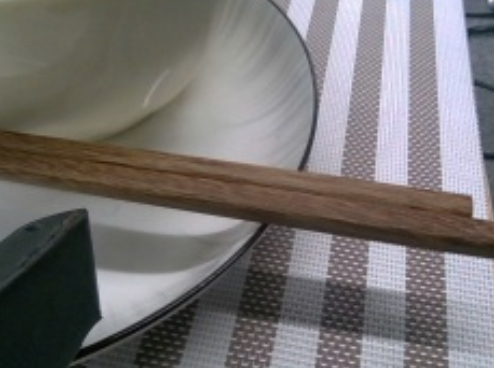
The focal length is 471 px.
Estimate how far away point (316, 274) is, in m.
0.14
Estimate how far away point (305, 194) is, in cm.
10.4
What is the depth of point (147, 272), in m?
0.12
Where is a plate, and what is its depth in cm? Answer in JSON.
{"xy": [270, 72], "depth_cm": 16.1}
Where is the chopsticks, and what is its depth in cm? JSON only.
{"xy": [173, 180], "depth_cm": 10.7}
